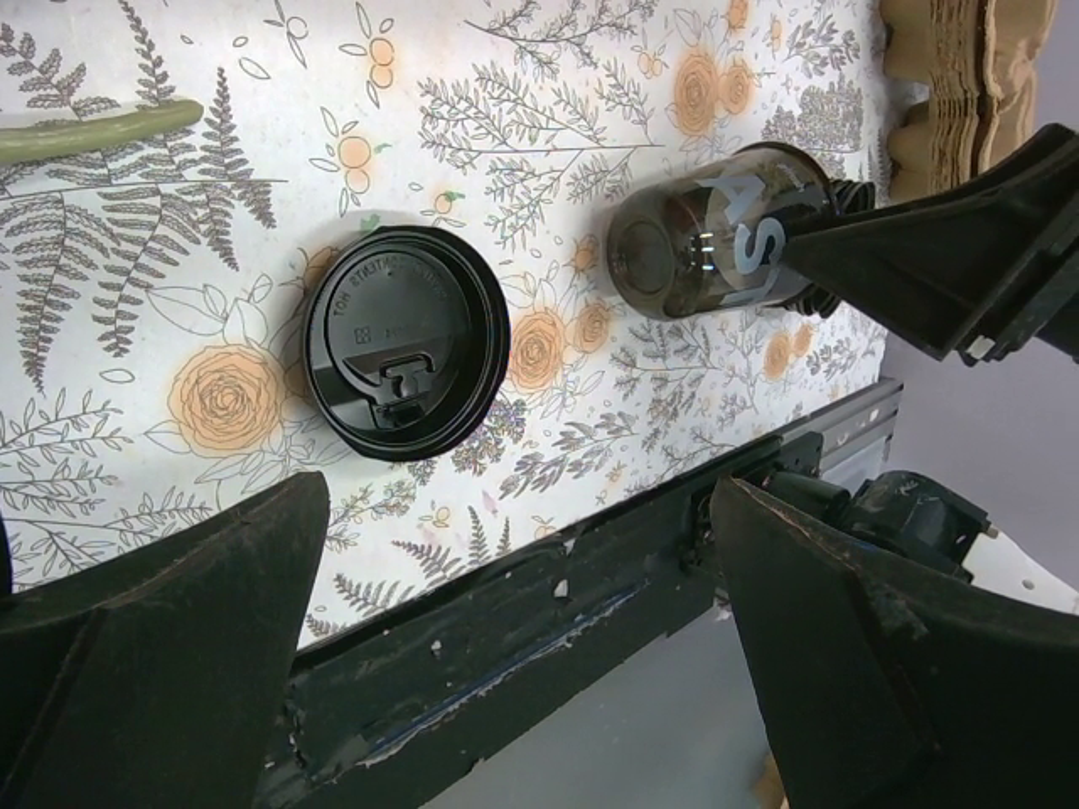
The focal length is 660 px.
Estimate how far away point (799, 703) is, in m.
0.103
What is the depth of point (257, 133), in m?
0.214
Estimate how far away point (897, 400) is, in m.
0.728
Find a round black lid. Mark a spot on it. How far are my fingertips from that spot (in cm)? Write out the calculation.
Where the fingertips would meet: pixel (520, 490), depth ≈ 14.9 cm
Round black lid: pixel (407, 349), depth ≈ 26.7 cm
Ahead = object depth − fingertip depth = 26.7 − 14.9 = 11.8 cm
Right of the fingertips ≈ -4.7 cm
Down from the fingertips ≈ -4.3 cm
Total distance = √(ahead² + right² + down²) = √(11.8² + (-4.7)² + (-4.3)²) = 13.4 cm
